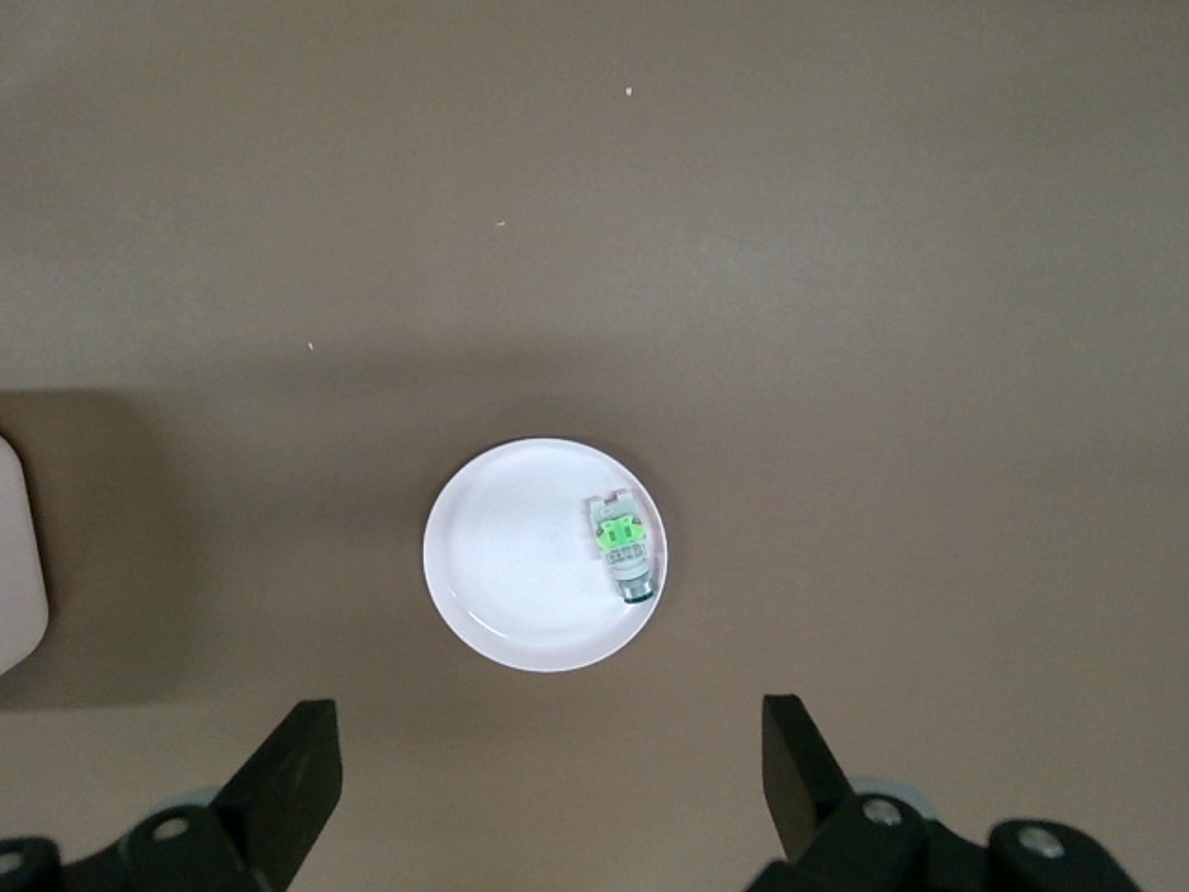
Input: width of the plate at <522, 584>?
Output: 7.2 inches
